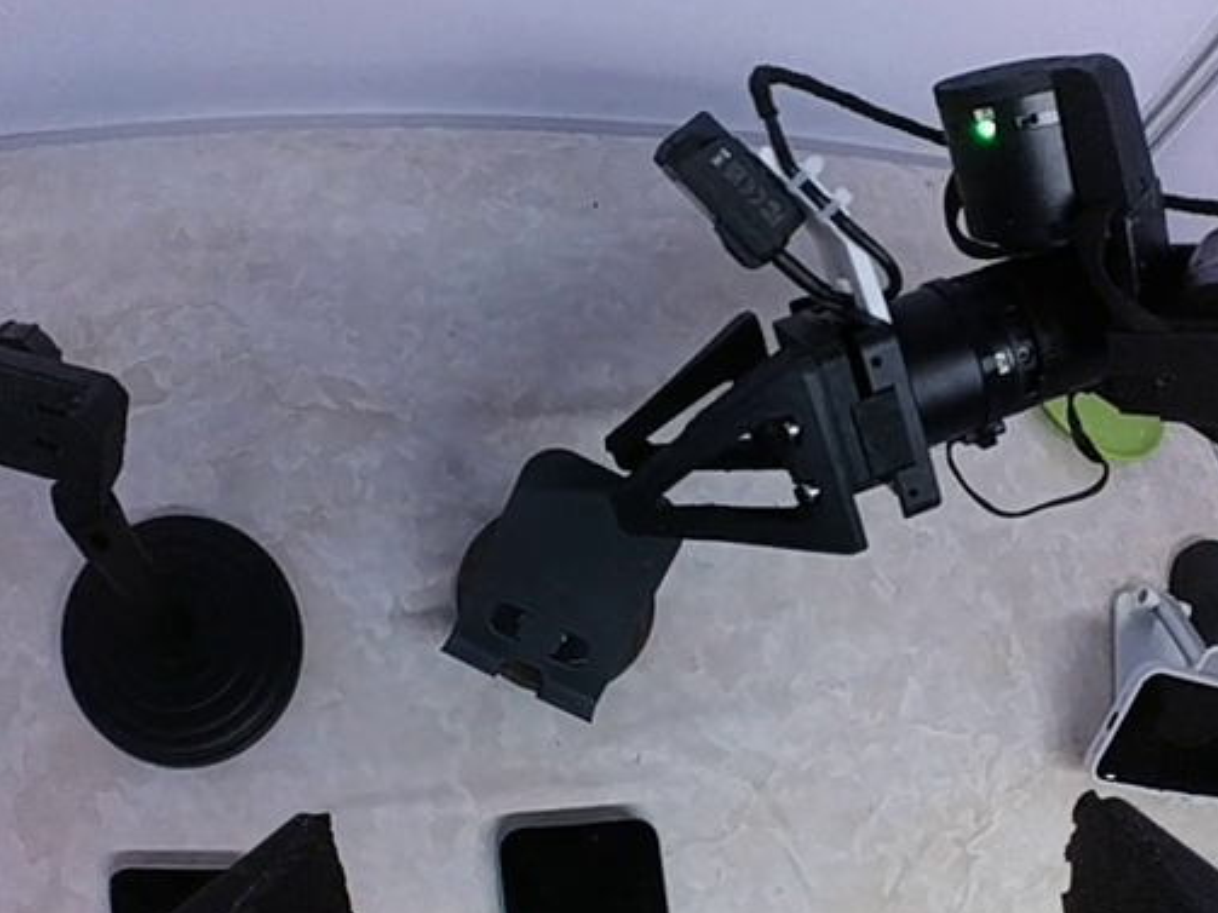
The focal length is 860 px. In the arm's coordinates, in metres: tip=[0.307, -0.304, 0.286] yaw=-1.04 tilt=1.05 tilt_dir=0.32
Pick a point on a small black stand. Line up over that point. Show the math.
Small black stand: at (555, 589)
Spot straight below the gripper: (476, 897)
Offset right in the picture ≈ 0.018 m
Offset up in the picture ≈ 0.122 m
Picture right, in the arm's axes = (cos(yaw), sin(yaw)) = (cos(-1.04), sin(-1.04)) = (0.506, -0.862)
Picture up, in the arm's axes = (-sin(yaw), cos(yaw)) = (0.862, 0.506)
Move = offset right · picture right + offset up · picture up = 0.018 · (0.506, -0.862) + 0.122 · (0.862, 0.506) = (0.114, 0.046) m
Target = tip + move = (0.307, -0.304) + (0.114, 0.046) = (0.421, -0.258) m
Distance to move = √(0.114² + 0.046²) = 0.123 m
Lined up already (within 0.02 m)? 0.123 ≥ 0.02, so no
